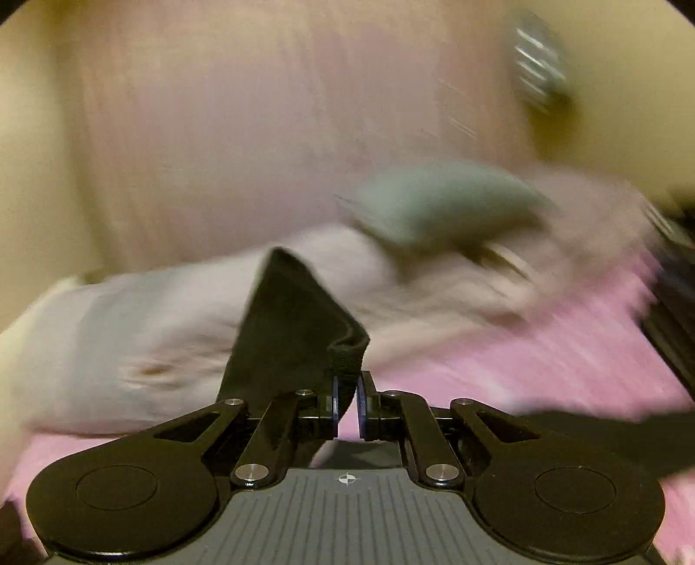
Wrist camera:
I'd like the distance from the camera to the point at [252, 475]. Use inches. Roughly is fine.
2 in
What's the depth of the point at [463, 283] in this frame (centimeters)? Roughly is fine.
46 cm
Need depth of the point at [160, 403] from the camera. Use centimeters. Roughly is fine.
36 cm
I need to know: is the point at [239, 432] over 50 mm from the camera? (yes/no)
yes
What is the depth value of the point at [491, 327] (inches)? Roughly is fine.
19 in
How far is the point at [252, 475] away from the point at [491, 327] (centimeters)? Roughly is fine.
49 cm
